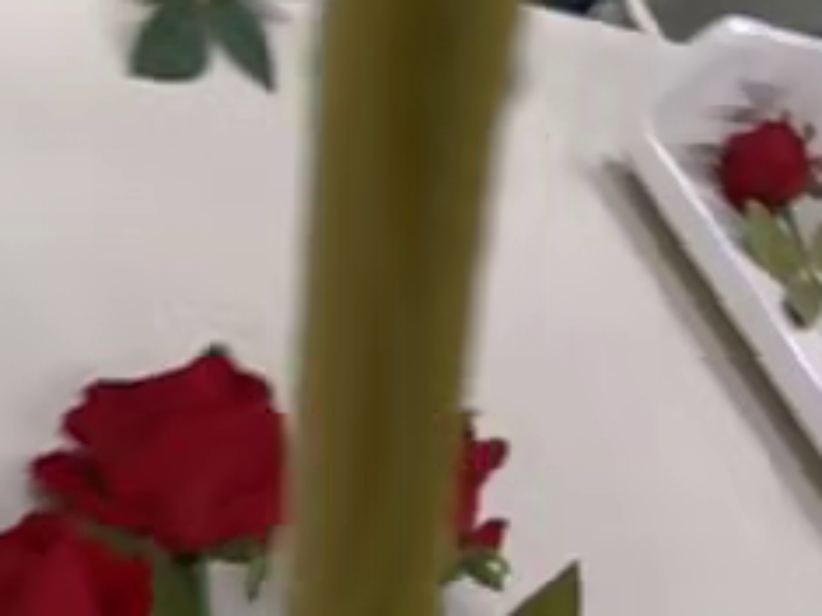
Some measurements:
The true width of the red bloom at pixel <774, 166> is six centimetres.
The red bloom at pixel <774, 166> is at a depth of ninety-nine centimetres.
